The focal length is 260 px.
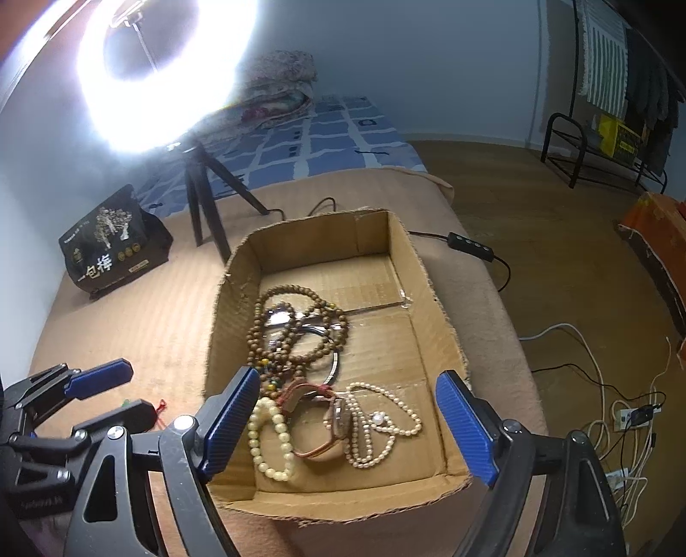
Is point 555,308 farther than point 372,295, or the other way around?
point 555,308

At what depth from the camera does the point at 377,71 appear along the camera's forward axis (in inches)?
41.14

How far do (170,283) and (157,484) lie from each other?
11.22 inches

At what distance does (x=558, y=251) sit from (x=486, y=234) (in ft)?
1.004

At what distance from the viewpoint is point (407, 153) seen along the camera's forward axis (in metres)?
0.530

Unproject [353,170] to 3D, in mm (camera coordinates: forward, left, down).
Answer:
(465, -14, -243)

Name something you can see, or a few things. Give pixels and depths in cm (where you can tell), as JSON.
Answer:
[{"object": "watch", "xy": [330, 422]}, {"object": "pearl necklace", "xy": [386, 424]}, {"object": "cardboard box", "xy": [433, 343], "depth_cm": 19.9}, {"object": "cream bead bracelet", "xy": [266, 437]}]

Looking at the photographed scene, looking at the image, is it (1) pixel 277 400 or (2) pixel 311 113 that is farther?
(2) pixel 311 113

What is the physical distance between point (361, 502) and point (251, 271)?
0.250m

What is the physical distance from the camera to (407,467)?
16.8 centimetres

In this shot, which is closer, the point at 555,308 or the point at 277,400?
the point at 277,400

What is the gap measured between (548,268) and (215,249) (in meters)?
0.942

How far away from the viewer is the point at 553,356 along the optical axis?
0.506 metres

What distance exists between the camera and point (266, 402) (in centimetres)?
18.8

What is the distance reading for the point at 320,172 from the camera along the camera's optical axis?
0.503 meters

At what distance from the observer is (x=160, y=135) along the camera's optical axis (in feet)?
0.712

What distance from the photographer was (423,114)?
4.124 feet

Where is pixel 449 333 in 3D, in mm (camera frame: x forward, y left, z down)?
(174, -72, 25)
